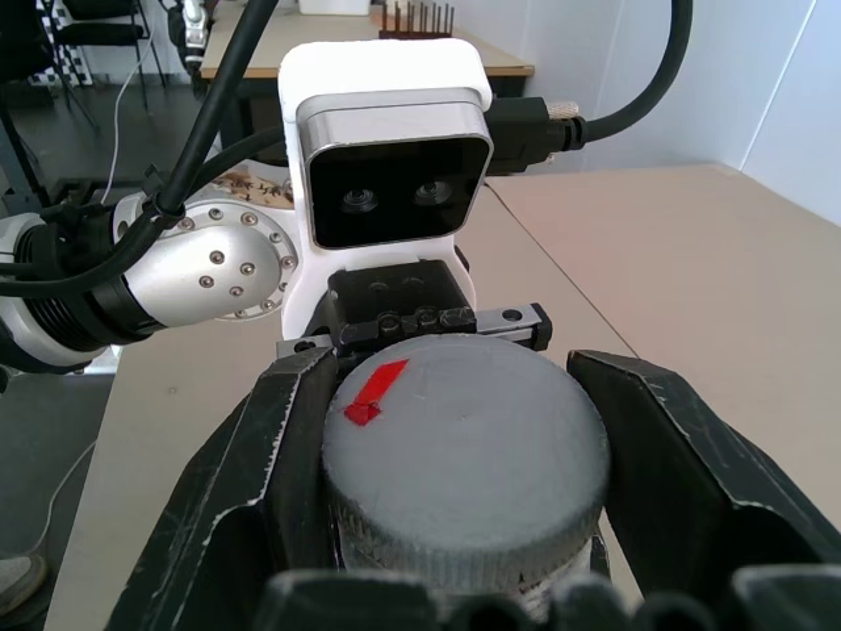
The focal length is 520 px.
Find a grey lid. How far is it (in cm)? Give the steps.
Position in the image: (465, 455)
Opposite edges: (325, 432), (605, 493)
Size in the image = √((605 - 325)² + (493 - 432)²) = 287 px
True size ≈ 4.3 cm
Distance from the camera = focal length × true size / size in the image = 520 × 4.3 / 287 = 7.8 cm
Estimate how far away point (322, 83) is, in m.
0.106
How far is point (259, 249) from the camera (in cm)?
20.4
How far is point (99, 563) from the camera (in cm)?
26.6
